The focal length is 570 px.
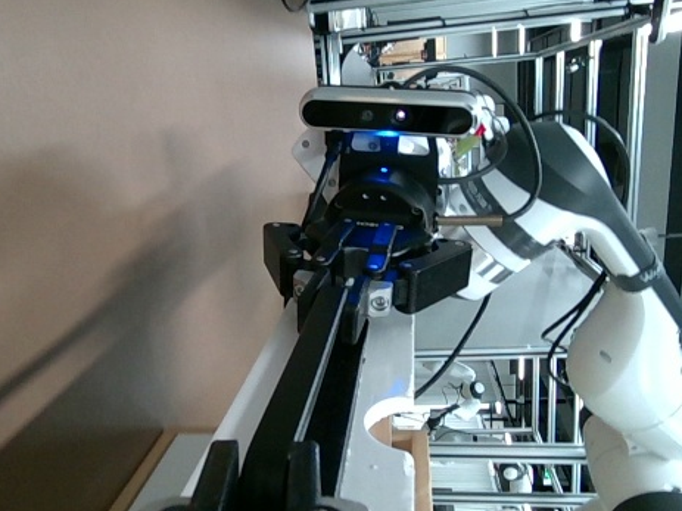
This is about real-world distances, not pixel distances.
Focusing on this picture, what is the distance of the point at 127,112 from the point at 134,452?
25.4 centimetres

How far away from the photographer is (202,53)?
59.2cm

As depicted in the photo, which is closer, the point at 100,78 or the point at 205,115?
the point at 100,78

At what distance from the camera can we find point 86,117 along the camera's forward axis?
361 mm

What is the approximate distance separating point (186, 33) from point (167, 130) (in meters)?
0.12

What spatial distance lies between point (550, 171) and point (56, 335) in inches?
15.31

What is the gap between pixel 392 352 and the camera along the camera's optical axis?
0.28 metres

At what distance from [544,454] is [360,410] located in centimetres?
155.7

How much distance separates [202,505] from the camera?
0.402 ft

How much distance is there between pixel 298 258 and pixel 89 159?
6.28 inches

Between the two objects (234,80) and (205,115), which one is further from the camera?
(234,80)

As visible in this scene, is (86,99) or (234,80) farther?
(234,80)

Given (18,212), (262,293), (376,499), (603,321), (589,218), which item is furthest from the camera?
(262,293)

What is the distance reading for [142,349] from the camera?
0.43 metres

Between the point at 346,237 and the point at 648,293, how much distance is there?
0.36m

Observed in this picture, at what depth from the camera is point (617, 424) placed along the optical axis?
1.899 ft

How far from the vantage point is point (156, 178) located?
0.47m

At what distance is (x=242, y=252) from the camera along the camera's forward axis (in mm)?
708

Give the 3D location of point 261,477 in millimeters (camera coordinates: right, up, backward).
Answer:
(-21, -58, -148)

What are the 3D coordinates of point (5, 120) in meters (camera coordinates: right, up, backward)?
(-0.175, 0.071, -0.283)

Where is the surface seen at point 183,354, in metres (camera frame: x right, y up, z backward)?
(-0.144, -0.090, -0.509)

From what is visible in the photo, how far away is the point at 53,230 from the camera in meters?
0.32

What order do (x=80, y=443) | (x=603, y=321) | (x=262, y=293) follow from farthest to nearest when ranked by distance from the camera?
(x=262, y=293)
(x=603, y=321)
(x=80, y=443)
